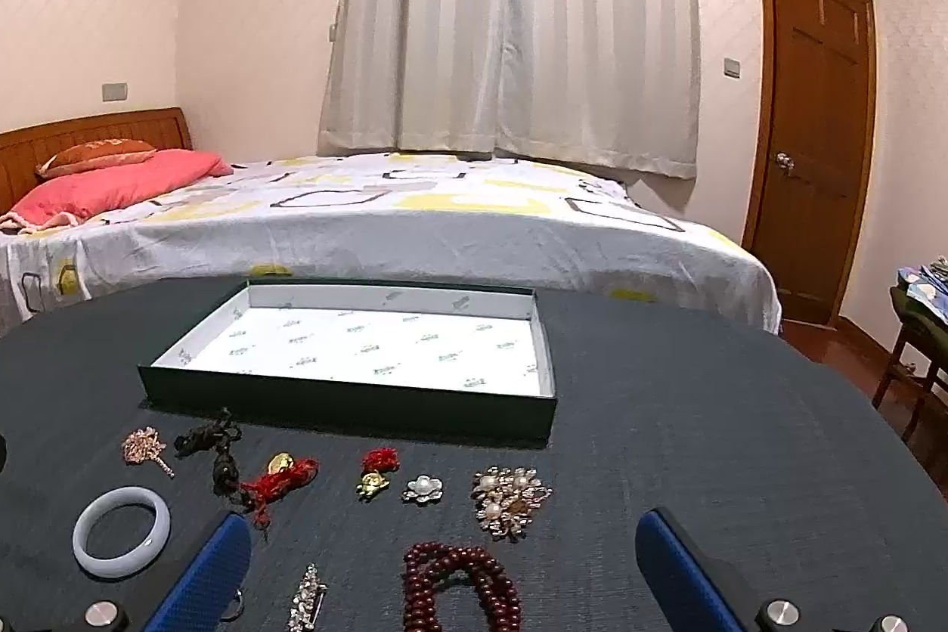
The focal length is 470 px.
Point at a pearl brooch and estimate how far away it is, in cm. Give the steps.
Position in the image: (512, 499)
Endpoints: (510, 539), (512, 469)
Size in pixels = √((512 − 510)² + (539 − 469)²) = 70 px
True size ≈ 4.0 cm
Distance from the camera = focal length × true size ÷ size in pixels = 470 × 4.0 ÷ 70 = 26.9 cm
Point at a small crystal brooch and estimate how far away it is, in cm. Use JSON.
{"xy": [302, 603], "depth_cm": 19.4}
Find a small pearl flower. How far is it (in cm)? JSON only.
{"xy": [423, 487], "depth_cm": 26.4}
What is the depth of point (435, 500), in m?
0.264
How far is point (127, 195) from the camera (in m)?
1.096
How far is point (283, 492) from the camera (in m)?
0.264
